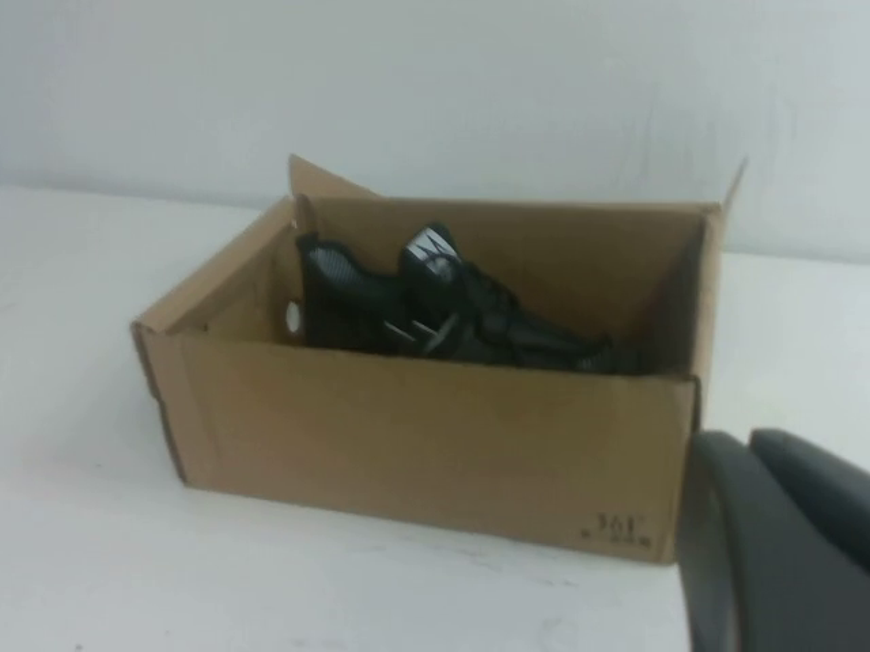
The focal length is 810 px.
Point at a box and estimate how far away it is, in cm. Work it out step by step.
Location: (435, 435)
Endpoints: (139, 317), (704, 385)
Size in the image = sqrt((704 - 139)**2 + (385 - 317)**2) = 569 px
Actual size ~ 32.0 cm
Depth = focal length * actual size / size in the image = 810 * 32.0 / 569 = 45.6 cm
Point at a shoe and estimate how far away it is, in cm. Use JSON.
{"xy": [409, 306], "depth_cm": 57.5}
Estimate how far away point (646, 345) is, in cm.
61.0
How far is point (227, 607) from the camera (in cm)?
45.5
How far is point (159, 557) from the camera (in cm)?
49.2
